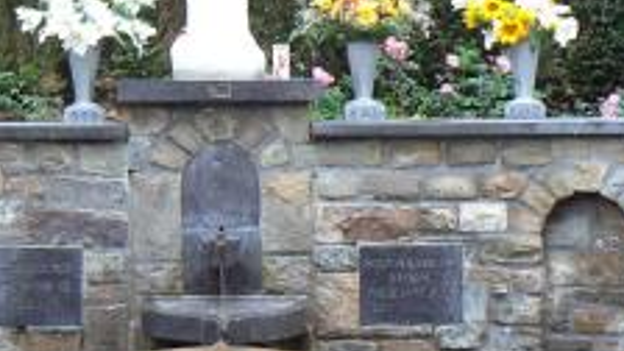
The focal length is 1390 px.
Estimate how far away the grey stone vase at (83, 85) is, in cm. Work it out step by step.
Edges: (86, 48), (85, 124)
True span: about 37.5 cm
Apparent span = sqrt((86 - 85)^2 + (124 - 48)^2) = 76 px
Distance = focal length * true span / apparent span = 1390 * 37.5 / 76 = 685.9 cm
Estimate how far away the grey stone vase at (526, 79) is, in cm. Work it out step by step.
Edges: (525, 40), (525, 119)
True span: about 39.1 cm
Apparent span = 119 - 40 = 79 px
Distance = focal length * true span / apparent span = 1390 * 39.1 / 79 = 688.0 cm
